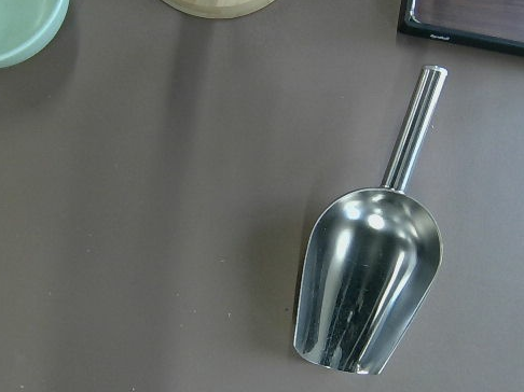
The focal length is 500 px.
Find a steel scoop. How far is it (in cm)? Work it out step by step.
Position in the image: (372, 261)
Edges: (340, 198), (441, 244)
Size in pixels = √((441 - 340)² + (244 - 198)²) = 111 px
Real size ≈ 8.0 cm
Depth = focal length × real size / size in pixels = 500 × 8.0 / 111 = 36.0 cm
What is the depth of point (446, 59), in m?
0.414
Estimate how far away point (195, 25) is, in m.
0.407
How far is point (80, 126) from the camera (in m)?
0.397
